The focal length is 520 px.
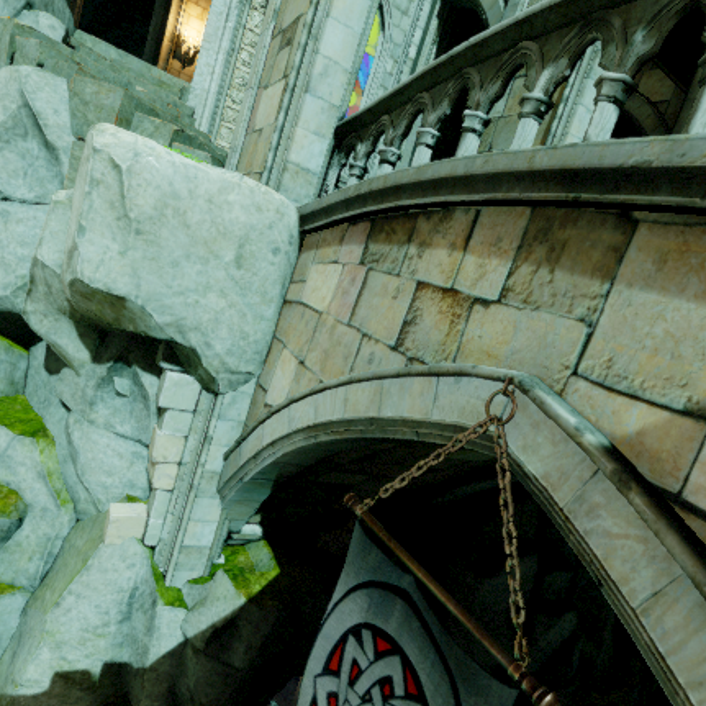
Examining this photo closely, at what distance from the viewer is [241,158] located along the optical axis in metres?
8.30

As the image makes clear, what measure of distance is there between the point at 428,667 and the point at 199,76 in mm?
11921

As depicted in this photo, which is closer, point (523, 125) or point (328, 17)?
point (523, 125)

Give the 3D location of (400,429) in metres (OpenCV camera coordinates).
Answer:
(0.38, 0.62, 4.15)

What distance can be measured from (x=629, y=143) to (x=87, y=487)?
26.7 feet

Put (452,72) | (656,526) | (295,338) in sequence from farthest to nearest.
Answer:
(295,338) > (452,72) > (656,526)

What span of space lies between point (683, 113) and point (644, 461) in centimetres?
1395

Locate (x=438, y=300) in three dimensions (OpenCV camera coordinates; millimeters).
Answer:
(671, -401, 4114)

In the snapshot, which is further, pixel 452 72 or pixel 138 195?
pixel 138 195

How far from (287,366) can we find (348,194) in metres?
2.18

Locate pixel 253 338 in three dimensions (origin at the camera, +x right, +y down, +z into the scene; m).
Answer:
(-1.28, -0.17, 6.79)

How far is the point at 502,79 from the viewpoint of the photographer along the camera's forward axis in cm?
440

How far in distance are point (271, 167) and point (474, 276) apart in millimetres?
3976

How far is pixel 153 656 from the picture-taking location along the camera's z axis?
23.9ft

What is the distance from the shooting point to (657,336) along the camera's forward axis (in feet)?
8.30

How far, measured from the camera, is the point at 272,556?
7993mm

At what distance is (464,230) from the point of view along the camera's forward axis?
13.2 feet

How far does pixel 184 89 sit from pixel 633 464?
11791 millimetres

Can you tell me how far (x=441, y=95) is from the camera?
16.6 feet

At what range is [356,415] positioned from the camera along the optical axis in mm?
4573

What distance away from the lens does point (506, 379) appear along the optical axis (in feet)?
9.94

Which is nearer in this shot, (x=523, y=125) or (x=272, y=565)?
(x=523, y=125)

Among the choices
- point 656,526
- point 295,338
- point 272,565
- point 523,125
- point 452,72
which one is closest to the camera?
point 656,526
